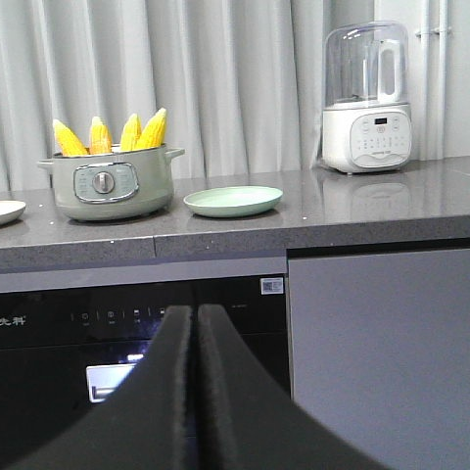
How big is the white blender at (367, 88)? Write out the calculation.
True size ~ 36.5 cm
Edge pixels: (367, 23), (367, 171)
Size in pixels = 171 - 23 = 148 px
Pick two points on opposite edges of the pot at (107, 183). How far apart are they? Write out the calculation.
True size ~ 23.7 cm
Edge pixels: (54, 191), (170, 175)
Size in pixels = sqrt((170 - 54)**2 + (191 - 175)**2) = 117 px
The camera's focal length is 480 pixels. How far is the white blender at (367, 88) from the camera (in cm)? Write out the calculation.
Depth = focal length * true size / size in pixels = 480 * 36.5 / 148 = 118.4 cm
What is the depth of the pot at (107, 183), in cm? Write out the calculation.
Depth = focal length * true size / size in pixels = 480 * 23.7 / 117 = 97.2 cm
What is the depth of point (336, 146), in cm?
127.1
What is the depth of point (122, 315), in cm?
89.7
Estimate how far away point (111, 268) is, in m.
0.87
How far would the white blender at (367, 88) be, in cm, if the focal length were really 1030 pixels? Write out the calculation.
Depth = focal length * true size / size in pixels = 1030 * 36.5 / 148 = 254.0 cm
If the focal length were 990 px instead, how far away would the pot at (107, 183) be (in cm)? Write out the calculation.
Depth = focal length * true size / size in pixels = 990 * 23.7 / 117 = 200.5 cm
